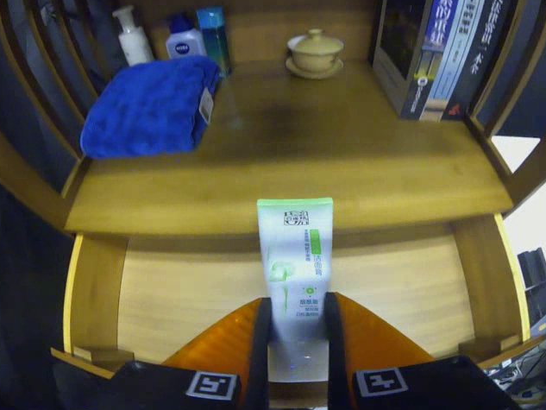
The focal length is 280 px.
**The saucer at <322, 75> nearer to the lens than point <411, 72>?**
no

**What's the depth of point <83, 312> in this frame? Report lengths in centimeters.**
27.0 centimeters

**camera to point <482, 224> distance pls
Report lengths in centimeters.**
28.8 centimeters

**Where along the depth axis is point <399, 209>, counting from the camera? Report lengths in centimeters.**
26.6 centimeters

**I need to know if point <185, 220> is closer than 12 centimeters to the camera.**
no

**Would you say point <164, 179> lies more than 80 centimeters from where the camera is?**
no

